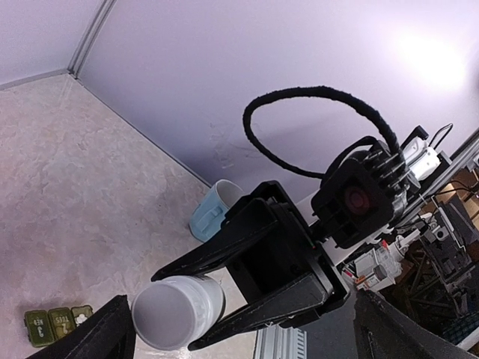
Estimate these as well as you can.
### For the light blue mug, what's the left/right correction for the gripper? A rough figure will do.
left: 59 mm

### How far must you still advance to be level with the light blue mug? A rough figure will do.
roughly 324 mm

